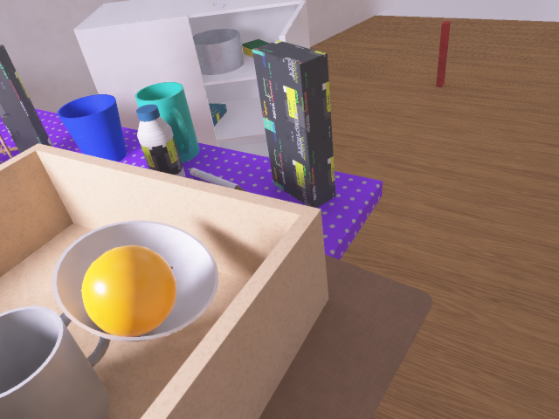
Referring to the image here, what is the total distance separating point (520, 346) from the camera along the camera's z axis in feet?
4.685

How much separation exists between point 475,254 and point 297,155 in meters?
1.453

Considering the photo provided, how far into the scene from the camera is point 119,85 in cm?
137.6

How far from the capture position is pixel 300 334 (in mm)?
422

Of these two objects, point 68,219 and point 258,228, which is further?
point 68,219

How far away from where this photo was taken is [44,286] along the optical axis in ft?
1.773

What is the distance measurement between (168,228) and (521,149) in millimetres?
2368

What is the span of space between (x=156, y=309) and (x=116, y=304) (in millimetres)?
29

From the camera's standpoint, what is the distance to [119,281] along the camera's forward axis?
1.080ft

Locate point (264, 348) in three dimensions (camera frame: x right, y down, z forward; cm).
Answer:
(-1.2, 11.1, 35.9)

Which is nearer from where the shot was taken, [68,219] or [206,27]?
[68,219]

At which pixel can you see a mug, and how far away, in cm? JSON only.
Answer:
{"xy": [14, 360], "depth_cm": 39.2}

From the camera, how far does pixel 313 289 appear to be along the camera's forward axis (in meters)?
0.426

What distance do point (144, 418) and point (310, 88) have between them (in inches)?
14.59

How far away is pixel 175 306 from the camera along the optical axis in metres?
0.414

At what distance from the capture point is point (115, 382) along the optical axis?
1.385 feet

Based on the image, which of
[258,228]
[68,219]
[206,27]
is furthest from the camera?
[206,27]

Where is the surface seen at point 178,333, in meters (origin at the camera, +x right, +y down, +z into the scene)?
(-0.102, 0.126, 0.459)

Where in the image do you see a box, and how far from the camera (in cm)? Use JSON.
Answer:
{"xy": [9, 97], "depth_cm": 70.1}

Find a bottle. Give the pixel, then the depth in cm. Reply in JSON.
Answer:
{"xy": [158, 141], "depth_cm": 64.7}
